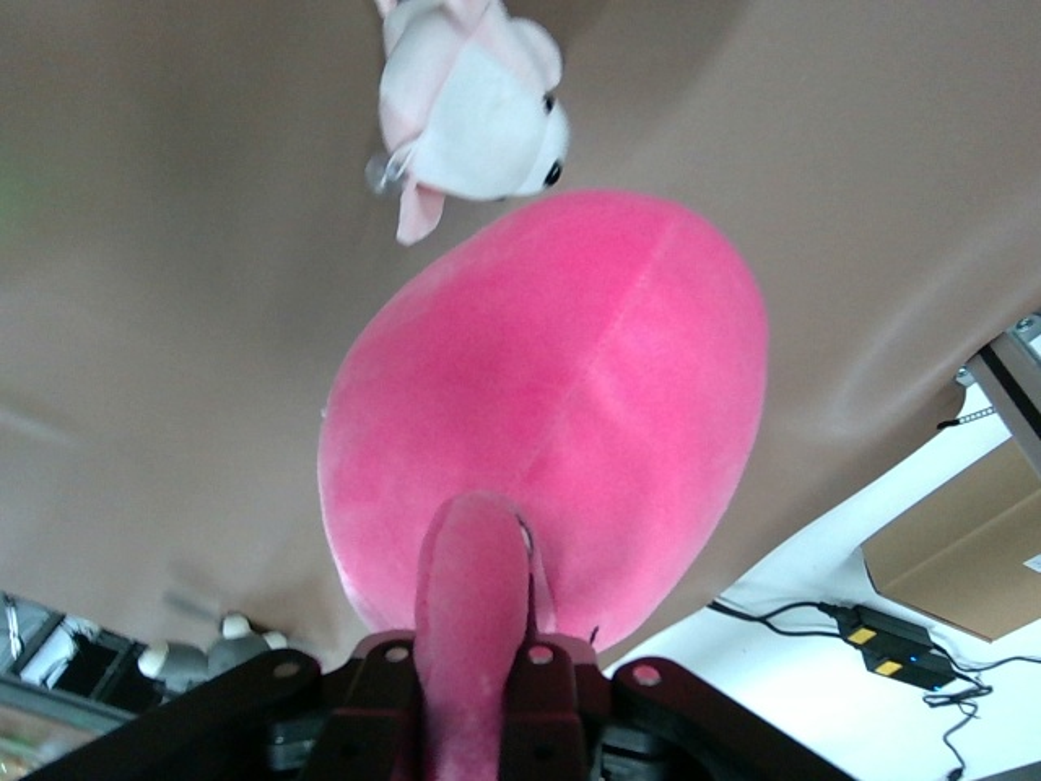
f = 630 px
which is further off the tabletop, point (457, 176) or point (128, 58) point (457, 176)
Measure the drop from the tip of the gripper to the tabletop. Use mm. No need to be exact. 400
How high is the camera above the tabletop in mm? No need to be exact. 481
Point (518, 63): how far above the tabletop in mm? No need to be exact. 100
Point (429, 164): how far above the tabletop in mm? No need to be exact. 135
